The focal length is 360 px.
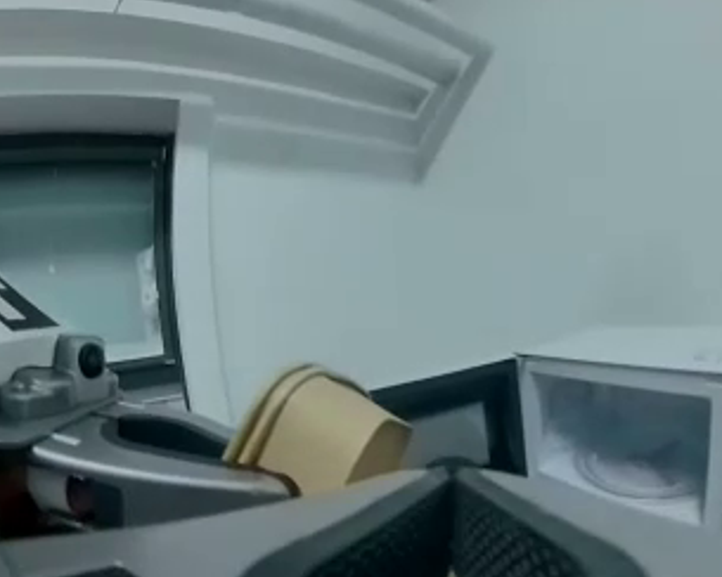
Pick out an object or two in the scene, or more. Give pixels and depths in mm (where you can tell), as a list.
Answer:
- microwave [678,415]: 451 mm
- container [320,424]

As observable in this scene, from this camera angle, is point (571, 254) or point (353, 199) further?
point (353, 199)

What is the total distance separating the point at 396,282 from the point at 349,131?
68.0 cm

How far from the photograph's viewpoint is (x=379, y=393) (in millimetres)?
476

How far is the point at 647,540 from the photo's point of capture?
51mm

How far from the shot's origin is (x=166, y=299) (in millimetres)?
1304

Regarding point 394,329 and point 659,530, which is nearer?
point 659,530

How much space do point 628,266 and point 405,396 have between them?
0.801 m

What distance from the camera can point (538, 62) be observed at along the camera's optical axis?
1.013 m

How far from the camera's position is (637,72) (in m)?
0.727

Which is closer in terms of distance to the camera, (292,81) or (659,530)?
(659,530)

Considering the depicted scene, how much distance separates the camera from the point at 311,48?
4.206 feet

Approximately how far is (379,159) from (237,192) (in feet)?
2.035

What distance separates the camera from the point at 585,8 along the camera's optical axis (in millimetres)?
828

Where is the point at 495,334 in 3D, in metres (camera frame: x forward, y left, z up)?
(1.282, -0.507, -0.179)

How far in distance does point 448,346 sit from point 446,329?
7.5 cm

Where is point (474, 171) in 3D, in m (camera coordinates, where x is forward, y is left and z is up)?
(1.313, -0.431, 0.467)

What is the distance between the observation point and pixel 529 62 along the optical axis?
41.15 inches
